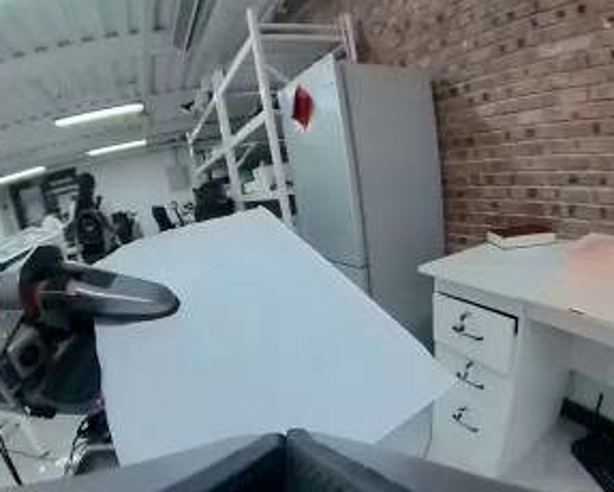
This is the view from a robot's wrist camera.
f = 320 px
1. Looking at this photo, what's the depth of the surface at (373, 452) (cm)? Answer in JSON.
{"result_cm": 8.8}
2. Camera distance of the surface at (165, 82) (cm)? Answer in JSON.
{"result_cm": 436.3}
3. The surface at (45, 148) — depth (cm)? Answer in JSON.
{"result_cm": 402.6}
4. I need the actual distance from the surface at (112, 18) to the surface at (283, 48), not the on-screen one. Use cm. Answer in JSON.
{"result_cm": 218.2}
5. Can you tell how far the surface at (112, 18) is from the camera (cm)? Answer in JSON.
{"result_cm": 257.4}
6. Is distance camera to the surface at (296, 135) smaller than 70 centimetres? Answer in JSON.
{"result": false}
